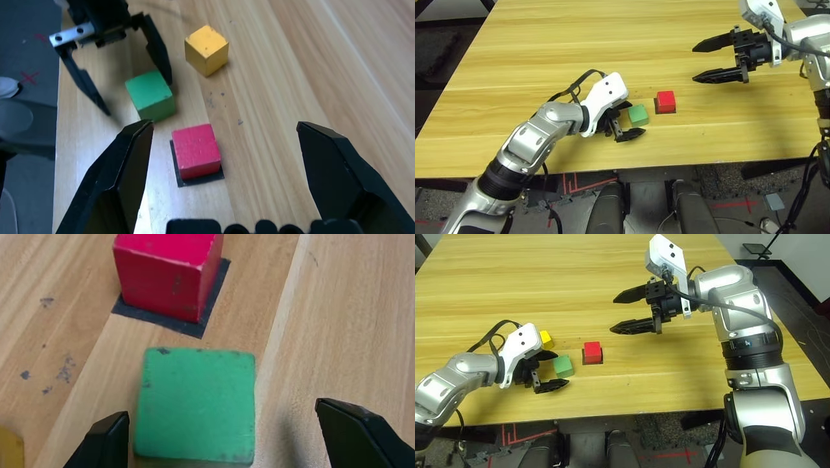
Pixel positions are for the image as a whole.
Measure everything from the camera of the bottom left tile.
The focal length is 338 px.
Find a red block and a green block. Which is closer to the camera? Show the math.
Red block: at (170, 254), depth ≈ 13.9 cm
Green block: at (198, 402), depth ≈ 11.7 cm
Depths: 11.7 < 13.9
Answer: green block
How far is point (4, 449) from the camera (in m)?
0.131
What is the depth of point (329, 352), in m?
0.167
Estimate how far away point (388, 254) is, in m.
0.189
